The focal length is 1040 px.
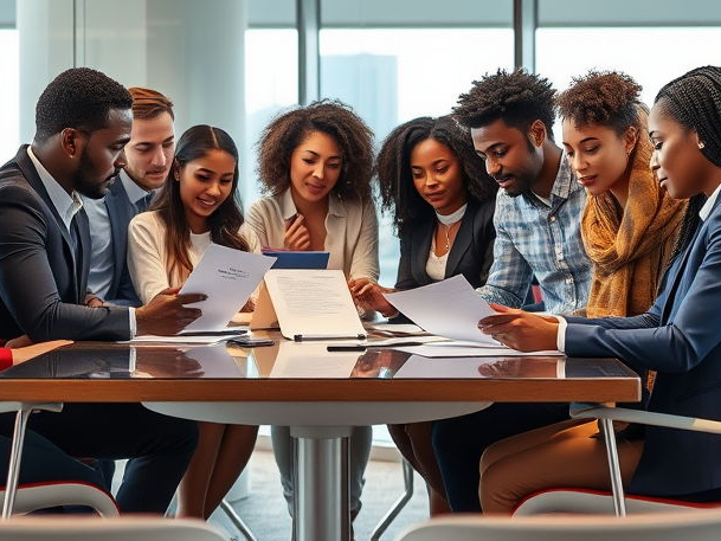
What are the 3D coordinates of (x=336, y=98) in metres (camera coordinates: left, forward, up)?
(0.11, 4.96, 0.82)

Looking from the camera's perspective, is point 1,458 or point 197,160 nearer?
point 1,458

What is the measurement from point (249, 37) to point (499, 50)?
1.18m

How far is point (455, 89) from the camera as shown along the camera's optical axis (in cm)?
495

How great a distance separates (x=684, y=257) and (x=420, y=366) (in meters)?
0.75

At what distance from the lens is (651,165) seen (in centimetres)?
263

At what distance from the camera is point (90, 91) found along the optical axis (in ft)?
9.67

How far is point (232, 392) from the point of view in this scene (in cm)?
188

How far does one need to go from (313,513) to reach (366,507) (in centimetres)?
231

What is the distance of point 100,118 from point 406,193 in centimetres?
115

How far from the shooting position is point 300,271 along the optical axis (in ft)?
9.33

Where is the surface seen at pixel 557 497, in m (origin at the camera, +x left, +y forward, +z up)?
(-0.41, 2.20, -0.48)

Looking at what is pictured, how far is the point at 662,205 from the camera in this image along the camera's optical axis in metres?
2.90

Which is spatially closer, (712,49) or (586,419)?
(586,419)

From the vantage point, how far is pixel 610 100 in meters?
3.03

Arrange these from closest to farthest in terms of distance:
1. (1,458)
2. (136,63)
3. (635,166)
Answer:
(1,458) < (635,166) < (136,63)

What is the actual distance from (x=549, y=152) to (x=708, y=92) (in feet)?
3.65

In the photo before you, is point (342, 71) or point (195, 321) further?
point (342, 71)

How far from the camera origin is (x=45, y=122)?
2982 mm

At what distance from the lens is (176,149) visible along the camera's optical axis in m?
3.60

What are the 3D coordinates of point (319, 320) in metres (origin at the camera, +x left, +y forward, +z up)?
(0.11, 2.73, -0.13)

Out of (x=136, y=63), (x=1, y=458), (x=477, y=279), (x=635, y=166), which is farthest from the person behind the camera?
(x=136, y=63)

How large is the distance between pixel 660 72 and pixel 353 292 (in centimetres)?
234
